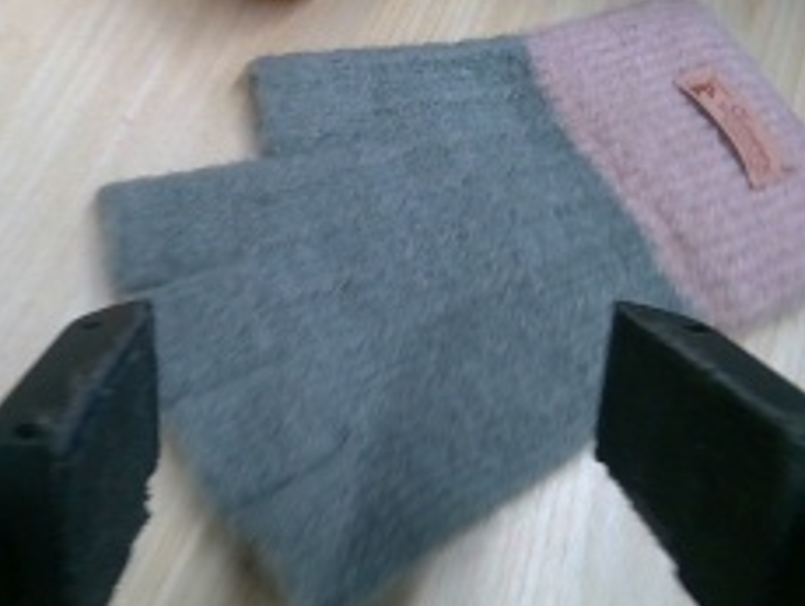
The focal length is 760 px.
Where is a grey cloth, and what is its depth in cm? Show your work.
Position in the image: (383, 281)
Endpoints: (293, 158), (507, 495)
Size in the image = sqrt((507 - 293)**2 + (495 - 158)**2) = 399 px
Physical size ~ 7.9 cm
Depth = focal length * physical size / size in the image = 760 * 7.9 / 399 = 15.0 cm
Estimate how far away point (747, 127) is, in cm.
16.4
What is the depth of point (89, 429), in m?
0.071
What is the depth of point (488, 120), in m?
0.167
